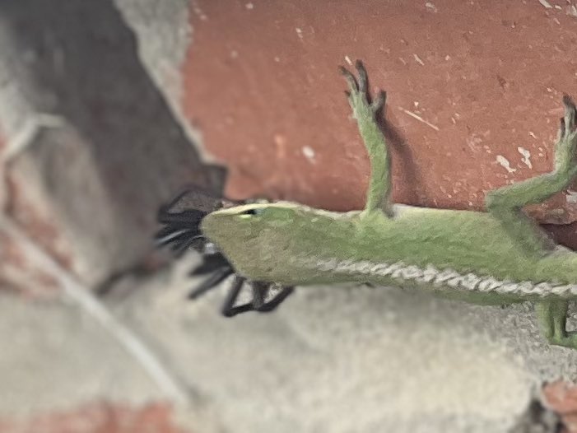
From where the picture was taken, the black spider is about 18.3cm away.
